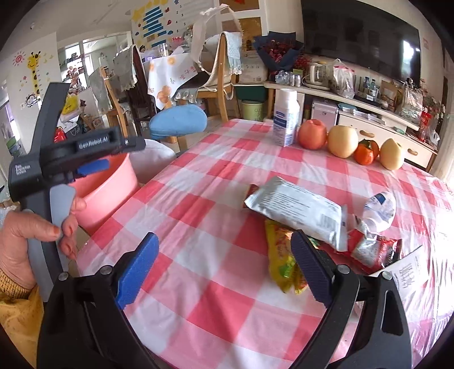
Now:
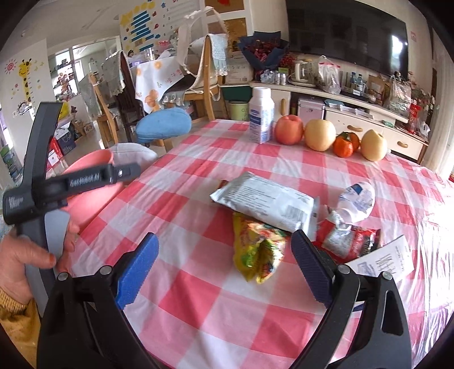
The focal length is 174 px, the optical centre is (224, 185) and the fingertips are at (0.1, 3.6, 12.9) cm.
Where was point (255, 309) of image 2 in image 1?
[289, 320]
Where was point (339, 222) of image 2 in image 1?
[366, 232]
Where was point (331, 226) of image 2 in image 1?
[360, 236]
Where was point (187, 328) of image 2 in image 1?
[220, 342]
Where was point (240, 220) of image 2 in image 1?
[273, 228]
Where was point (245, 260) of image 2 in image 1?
[283, 271]
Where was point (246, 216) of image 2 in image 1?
[281, 225]
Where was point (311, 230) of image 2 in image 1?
[342, 239]
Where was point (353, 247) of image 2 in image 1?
[378, 257]
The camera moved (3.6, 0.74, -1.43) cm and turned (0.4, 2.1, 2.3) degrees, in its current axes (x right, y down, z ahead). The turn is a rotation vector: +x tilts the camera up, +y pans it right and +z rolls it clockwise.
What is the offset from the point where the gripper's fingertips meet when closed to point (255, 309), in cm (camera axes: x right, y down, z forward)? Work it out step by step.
In image 1: (289, 320)
Lens distortion: too large to triangulate
Estimated depth ~ 14.7 cm
Right of the camera ~ 3.3 cm
Down from the camera ~ 13.0 cm
From the fingertips = (right, down, depth) - fingertips = (3.3, 13.0, 14.7) - (0.1, 3.6, 12.9) = (3.2, 9.4, 1.8) cm
Would the fingertips close on that exact spot? no
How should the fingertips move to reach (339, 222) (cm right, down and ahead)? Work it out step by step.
In image 1: (366, 232)
Lens distortion: too large to triangulate
Estimated depth ~ 18.7 cm
Right of the camera ~ 15.0 cm
Down from the camera ~ 4.9 cm
From the fingertips = (right, down, depth) - fingertips = (15.0, 4.9, 18.7) - (0.1, 3.6, 12.9) = (14.9, 1.3, 5.8) cm
Would the fingertips close on that exact spot? no
